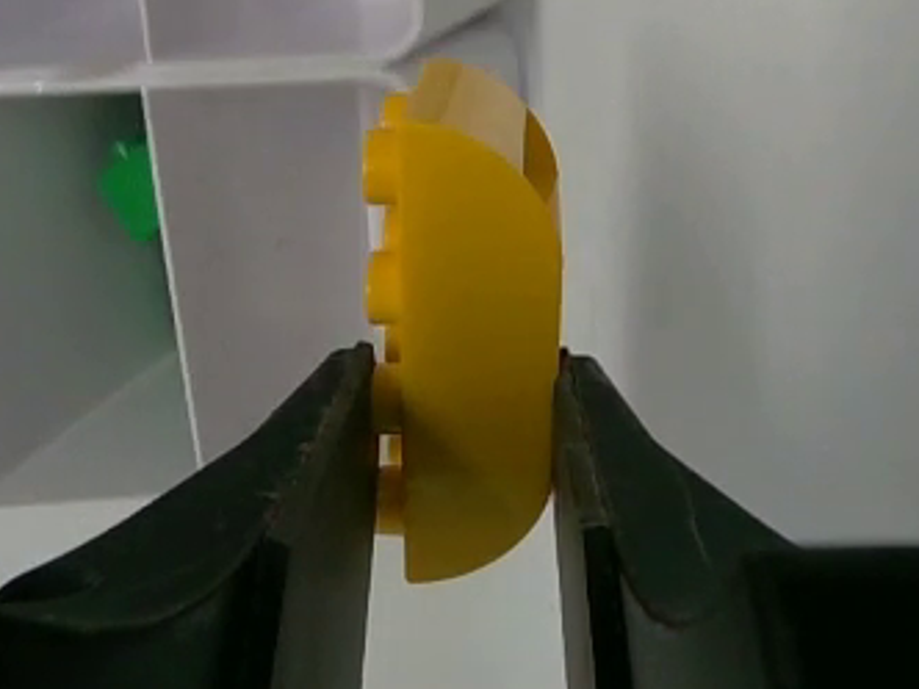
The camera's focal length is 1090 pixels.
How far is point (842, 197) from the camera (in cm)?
26.5
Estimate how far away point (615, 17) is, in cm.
26.9
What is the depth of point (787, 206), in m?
0.270
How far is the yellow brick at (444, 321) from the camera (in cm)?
13.3
